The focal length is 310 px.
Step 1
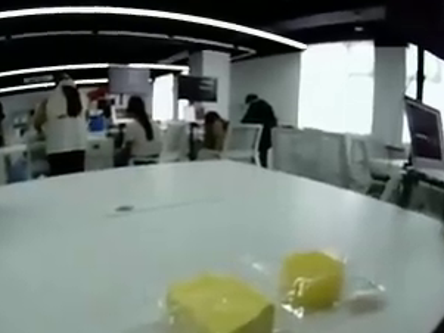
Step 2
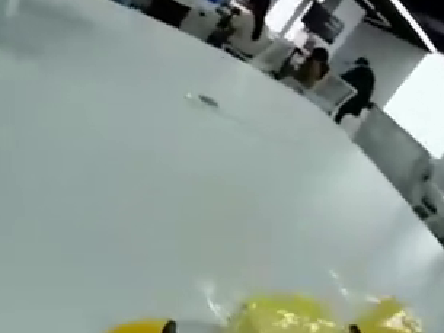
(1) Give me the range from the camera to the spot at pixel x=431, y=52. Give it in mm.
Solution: roughly 4463 mm
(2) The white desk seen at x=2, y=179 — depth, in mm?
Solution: roughly 186 mm
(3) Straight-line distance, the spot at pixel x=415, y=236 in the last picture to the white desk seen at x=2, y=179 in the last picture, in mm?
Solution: roughly 757 mm
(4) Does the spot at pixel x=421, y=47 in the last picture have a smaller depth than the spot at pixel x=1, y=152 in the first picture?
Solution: no
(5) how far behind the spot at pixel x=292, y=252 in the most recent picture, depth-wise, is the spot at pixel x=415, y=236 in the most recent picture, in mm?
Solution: roughly 295 mm
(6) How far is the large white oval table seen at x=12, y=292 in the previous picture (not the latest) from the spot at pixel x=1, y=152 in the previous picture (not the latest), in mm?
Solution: roughly 2964 mm
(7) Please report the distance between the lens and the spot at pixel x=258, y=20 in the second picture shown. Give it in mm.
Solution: roughly 2589 mm
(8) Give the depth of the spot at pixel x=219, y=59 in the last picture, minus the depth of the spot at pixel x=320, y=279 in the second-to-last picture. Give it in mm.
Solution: 594 mm
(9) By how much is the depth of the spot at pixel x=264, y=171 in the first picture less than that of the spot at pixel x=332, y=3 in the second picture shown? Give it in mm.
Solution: 4248 mm
